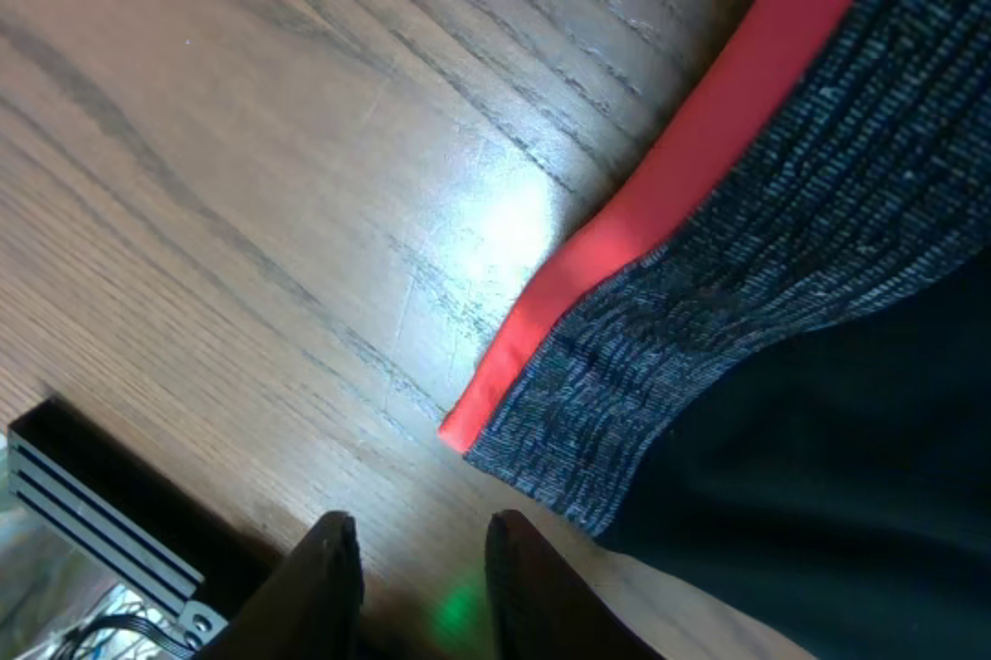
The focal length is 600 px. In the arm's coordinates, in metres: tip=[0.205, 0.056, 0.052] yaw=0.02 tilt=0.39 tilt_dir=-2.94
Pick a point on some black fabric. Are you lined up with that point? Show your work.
Black fabric: at (815, 503)
Where the gripper would land: (518, 349)
Offset right in the picture ~ 0.072 m
Offset up in the picture ~ -0.021 m
Picture right, in the arm's axes = (cos(yaw), sin(yaw)) = (cos(0.02), sin(0.02)) = (1.000, 0.020)
Picture up, in the arm's axes = (-sin(yaw), cos(yaw)) = (-0.020, 1.000)
Move = offset right * picture right + offset up * picture up = 0.072 * (1.000, 0.020) + (-0.021) * (-0.020, 1.000) = (0.072, -0.020) m
Target = tip + move = (0.205, 0.056) + (0.072, -0.020) = (0.277, 0.036) m
Length of the move = sqrt(0.072**2 + (-0.020)**2) = 0.075 m
Lined up (within 0.02 m)? 0.075 >= 0.02, so no
